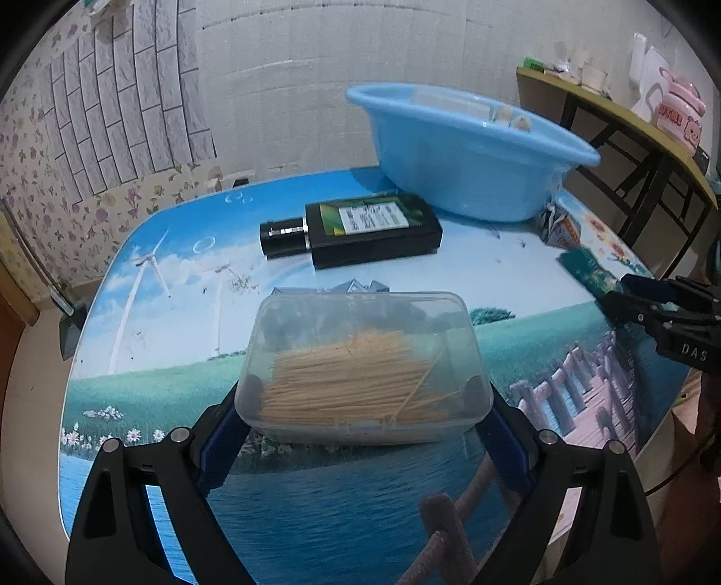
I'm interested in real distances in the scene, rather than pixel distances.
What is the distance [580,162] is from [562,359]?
136mm

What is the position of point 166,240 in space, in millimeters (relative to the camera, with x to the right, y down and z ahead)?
(-186, -57, 210)

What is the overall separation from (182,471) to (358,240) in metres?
0.15

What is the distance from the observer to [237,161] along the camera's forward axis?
0.66 m

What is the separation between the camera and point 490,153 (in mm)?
153

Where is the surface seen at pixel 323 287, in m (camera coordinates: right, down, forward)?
(-0.024, -0.008, 0.169)

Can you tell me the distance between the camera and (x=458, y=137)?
0.492ft

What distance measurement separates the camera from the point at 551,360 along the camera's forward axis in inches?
5.26

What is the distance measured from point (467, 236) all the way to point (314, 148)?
2.114ft

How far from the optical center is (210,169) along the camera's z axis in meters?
0.66

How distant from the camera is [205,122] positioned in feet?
1.77

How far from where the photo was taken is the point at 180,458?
55 millimetres

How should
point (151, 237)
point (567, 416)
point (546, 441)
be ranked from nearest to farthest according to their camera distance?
point (546, 441), point (567, 416), point (151, 237)

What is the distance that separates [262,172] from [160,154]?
1.105 feet

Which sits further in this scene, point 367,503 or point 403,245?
point 403,245

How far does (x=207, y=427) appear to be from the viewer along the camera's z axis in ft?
0.23

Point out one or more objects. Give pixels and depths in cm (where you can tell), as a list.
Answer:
- black bottle (360, 227): 17.2 cm
- clear toothpick box (365, 360)

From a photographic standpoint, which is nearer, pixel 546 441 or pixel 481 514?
pixel 546 441
